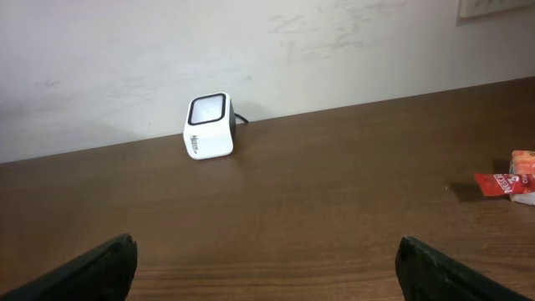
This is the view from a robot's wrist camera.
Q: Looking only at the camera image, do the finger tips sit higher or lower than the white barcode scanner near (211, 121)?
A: Lower
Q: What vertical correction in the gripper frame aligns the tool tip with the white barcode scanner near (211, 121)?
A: Down 9.1 cm
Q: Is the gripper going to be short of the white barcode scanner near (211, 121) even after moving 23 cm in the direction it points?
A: Yes
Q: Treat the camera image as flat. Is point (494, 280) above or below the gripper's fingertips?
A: Below
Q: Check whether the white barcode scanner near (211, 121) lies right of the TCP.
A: No
